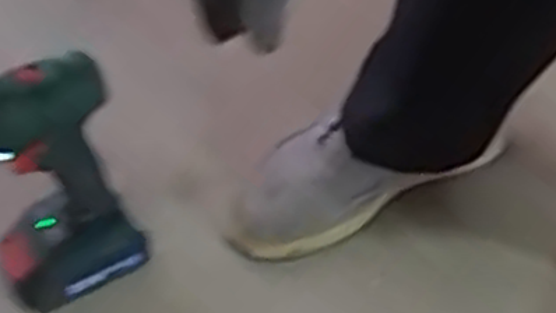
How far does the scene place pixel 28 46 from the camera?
1.339m

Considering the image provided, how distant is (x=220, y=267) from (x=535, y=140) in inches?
12.91

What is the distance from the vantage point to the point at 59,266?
802 millimetres

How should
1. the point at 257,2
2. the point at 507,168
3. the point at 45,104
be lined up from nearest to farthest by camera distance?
1. the point at 257,2
2. the point at 45,104
3. the point at 507,168

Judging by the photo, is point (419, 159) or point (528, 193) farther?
point (528, 193)

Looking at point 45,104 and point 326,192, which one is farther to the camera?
point 326,192

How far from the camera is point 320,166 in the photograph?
2.818ft

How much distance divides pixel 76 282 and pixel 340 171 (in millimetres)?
246

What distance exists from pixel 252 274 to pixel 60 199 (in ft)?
0.571

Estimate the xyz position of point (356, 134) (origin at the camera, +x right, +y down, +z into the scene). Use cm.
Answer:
(6.6, -1.8, 82.9)

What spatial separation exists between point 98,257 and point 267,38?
0.279 metres

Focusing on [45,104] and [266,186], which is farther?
[266,186]

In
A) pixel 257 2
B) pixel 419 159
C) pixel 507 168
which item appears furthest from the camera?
pixel 507 168

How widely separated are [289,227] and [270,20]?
26.2 cm

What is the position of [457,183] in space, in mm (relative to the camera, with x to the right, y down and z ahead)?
(166, 25, 921)

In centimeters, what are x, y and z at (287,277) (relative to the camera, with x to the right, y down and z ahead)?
(0.8, 10.1, 82.2)

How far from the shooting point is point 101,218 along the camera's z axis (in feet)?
2.665

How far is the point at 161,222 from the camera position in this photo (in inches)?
33.00

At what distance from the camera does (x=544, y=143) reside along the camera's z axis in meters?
0.934

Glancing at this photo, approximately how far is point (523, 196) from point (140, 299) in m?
0.371

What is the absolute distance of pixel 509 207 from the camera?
3.049 ft

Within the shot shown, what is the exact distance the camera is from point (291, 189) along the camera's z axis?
2.793ft

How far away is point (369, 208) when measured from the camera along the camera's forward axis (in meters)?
0.864
